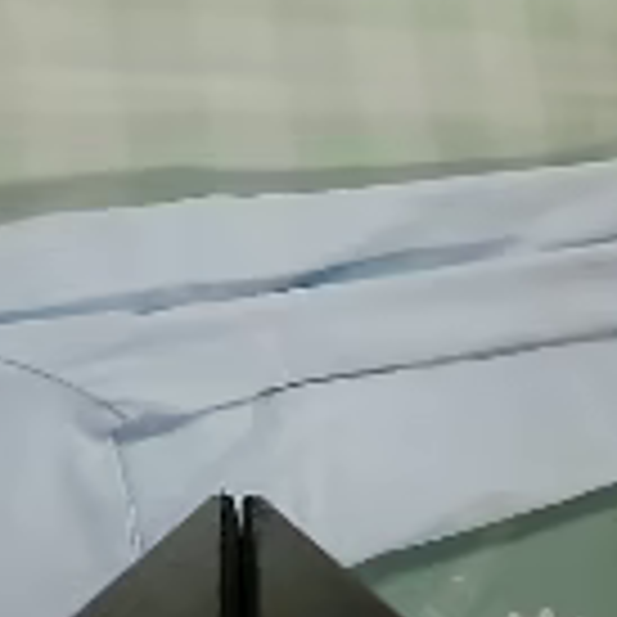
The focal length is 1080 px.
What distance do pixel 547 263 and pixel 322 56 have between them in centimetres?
14.5

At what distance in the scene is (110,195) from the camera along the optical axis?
388 millimetres

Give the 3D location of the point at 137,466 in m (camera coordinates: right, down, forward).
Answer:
(-0.061, 0.056, 0.380)

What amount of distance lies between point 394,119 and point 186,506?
192 mm

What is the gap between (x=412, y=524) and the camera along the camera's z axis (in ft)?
1.478

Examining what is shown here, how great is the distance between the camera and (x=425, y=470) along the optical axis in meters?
0.460

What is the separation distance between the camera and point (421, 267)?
47.0cm

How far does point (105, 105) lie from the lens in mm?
391

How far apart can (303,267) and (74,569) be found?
151 mm

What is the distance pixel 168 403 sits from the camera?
39.1 cm

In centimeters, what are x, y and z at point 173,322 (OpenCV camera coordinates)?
(-5.0, 0.5, 39.7)

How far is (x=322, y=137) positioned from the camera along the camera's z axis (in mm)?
448

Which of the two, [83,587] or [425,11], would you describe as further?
[425,11]

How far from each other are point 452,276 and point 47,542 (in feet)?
0.703

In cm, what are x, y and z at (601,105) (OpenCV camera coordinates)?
(14.6, -10.1, 55.5)

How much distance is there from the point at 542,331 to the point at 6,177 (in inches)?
10.22

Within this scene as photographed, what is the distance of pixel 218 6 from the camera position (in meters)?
0.427

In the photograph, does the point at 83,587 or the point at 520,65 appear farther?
the point at 520,65

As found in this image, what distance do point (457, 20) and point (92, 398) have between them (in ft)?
0.825

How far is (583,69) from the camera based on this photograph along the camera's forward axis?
21.64 inches
